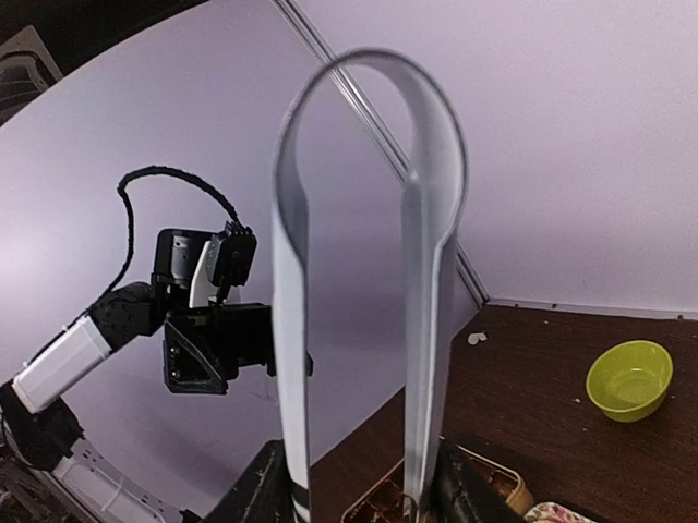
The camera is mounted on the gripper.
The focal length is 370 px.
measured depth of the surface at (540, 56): 39.7 centimeters.
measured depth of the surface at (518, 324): 66.8 centimeters.
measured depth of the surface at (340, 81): 74.8 centimeters.
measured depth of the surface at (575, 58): 35.8 centimeters.
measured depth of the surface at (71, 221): 54.5 centimeters.
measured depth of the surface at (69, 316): 54.0 centimeters.
